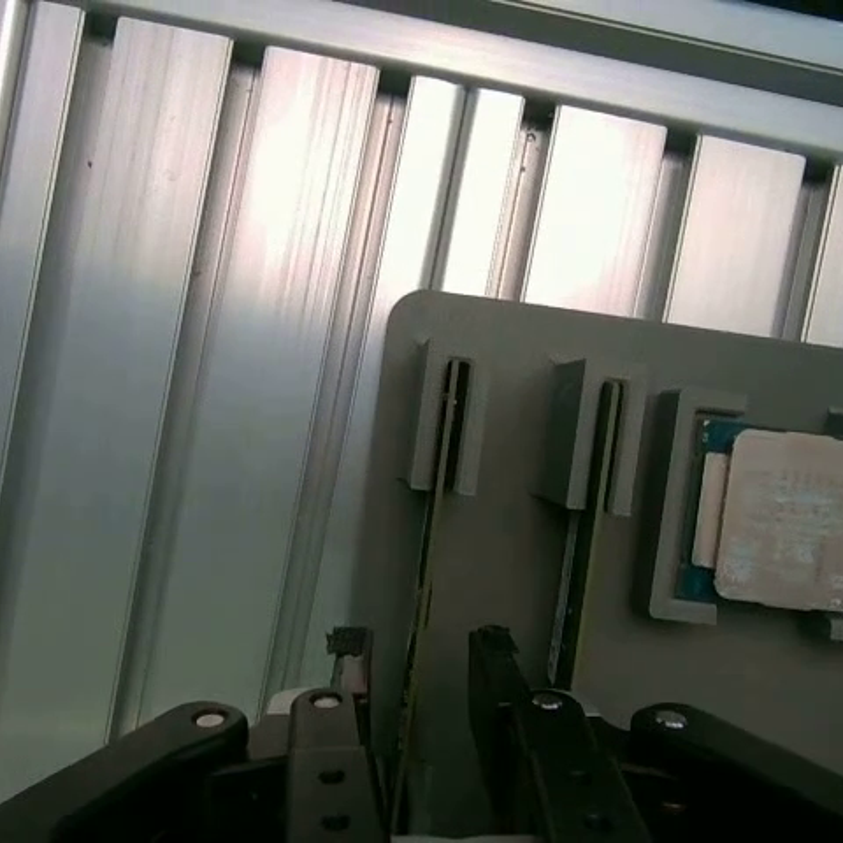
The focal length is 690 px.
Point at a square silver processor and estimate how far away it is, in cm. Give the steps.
Location: (794, 548)
Endpoints: (784, 607), (813, 435)
Span in the image = sqrt((813 - 784)**2 + (607 - 435)**2) = 174 px
True span ~ 4.3 cm
Depth = focal length * true span / span in the image = 690 * 4.3 / 174 = 17.1 cm
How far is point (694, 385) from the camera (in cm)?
17.9
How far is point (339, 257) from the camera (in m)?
0.186
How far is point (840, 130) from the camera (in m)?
0.188
